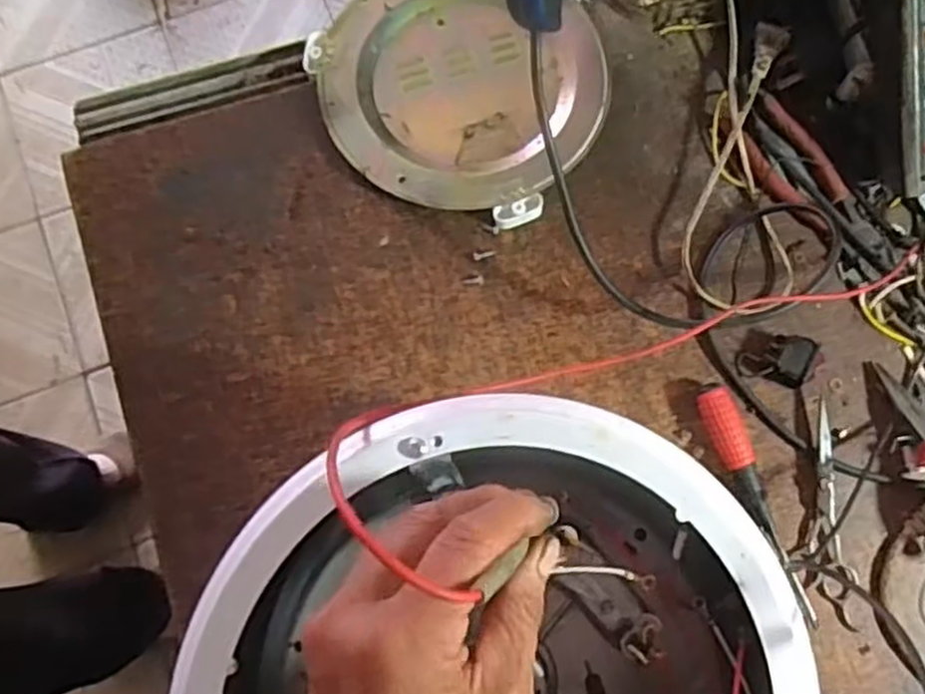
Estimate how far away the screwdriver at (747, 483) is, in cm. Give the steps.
Edges: (709, 386), (812, 627)
Actual size across the view: about 17.0 cm
Size in pixels = sqrt((812 - 709)^2 + (627 - 386)^2) = 262 px
Focal length: about 790 px
Distance = focal length * actual size / size in pixels = 790 * 17.0 / 262 = 51.3 cm
